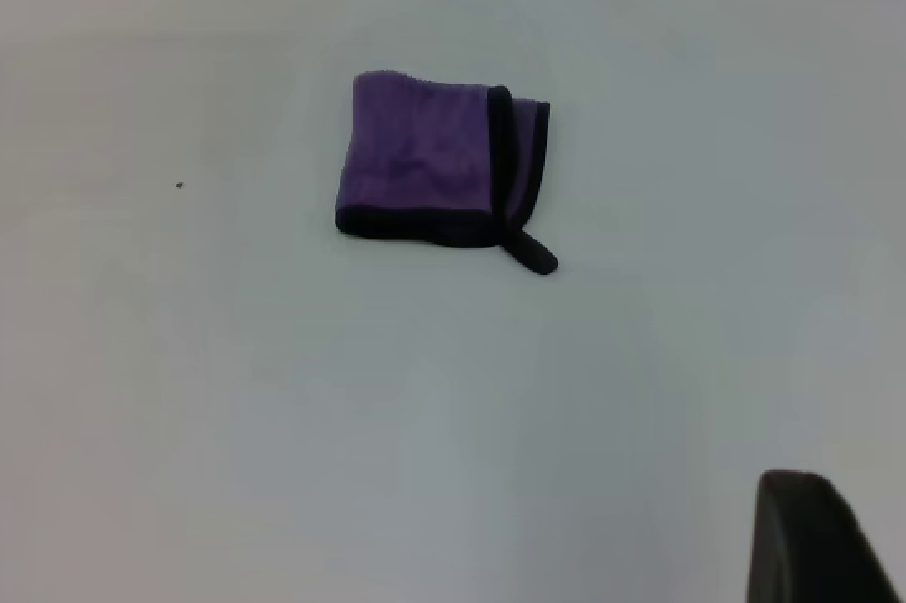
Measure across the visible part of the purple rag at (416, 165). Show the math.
Physical size ~ 11.1 cm
Opposite edges: (348, 155), (538, 183)
Apparent size = sqrt((538 - 348)**2 + (183 - 155)**2) = 192 px
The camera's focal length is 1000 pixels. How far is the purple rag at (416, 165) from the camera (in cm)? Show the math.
Distance from the camera = focal length * physical size / apparent size = 1000 * 11.1 / 192 = 57.8 cm
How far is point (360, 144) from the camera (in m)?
0.587
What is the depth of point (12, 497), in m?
0.485
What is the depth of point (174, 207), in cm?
57.8
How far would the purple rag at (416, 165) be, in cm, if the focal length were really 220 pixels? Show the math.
Distance from the camera = focal length * physical size / apparent size = 220 * 11.1 / 192 = 12.7 cm
